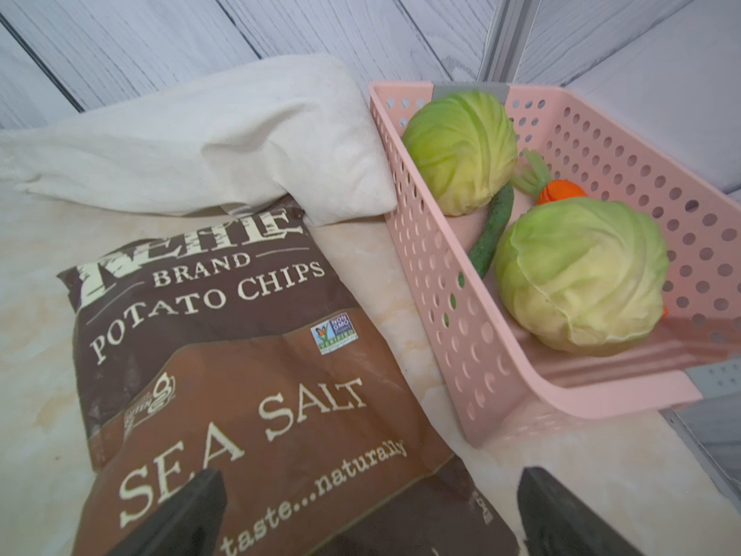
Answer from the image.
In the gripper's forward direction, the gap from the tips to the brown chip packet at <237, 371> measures 0.052 meters.
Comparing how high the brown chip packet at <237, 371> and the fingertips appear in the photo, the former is higher.
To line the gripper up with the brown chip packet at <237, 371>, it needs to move 0.063 meters left.
